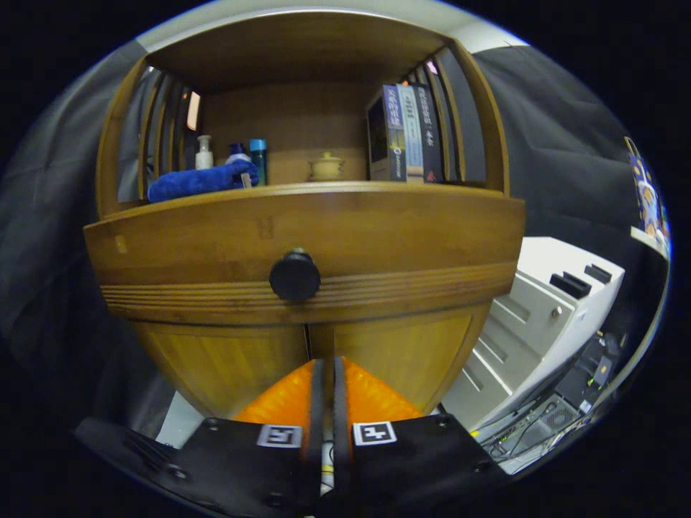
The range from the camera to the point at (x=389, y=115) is 15.3 inches.
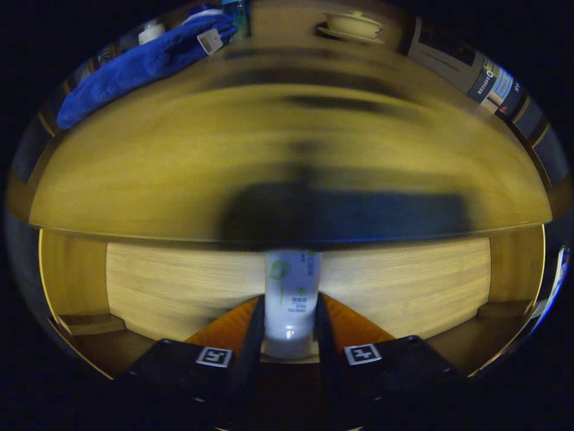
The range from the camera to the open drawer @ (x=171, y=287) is 4.9 inches.
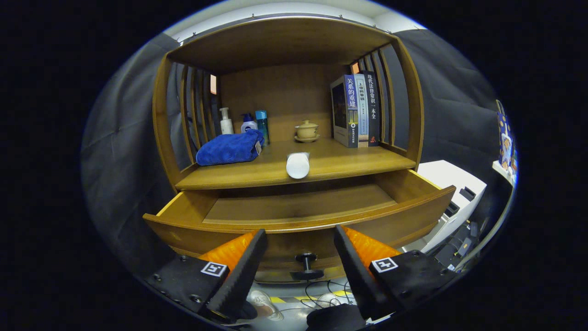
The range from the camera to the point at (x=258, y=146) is 17.8 inches.
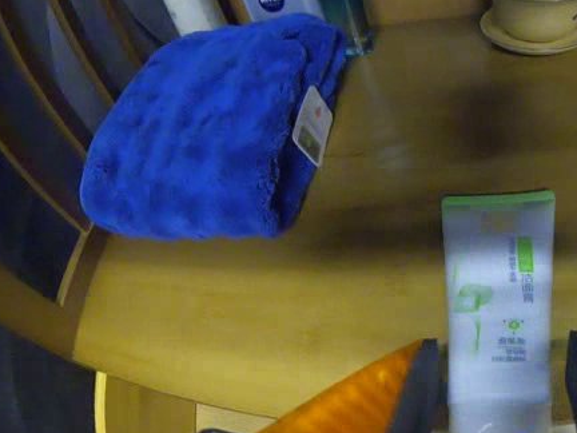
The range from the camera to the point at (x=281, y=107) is 10.3 inches.
